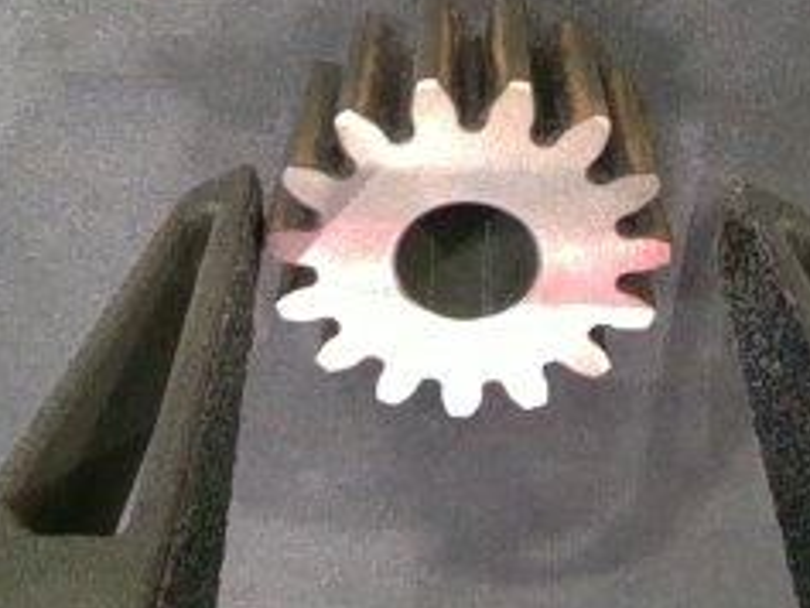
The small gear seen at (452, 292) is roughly 4.0 cm across.
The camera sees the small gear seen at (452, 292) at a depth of 12.0 cm.
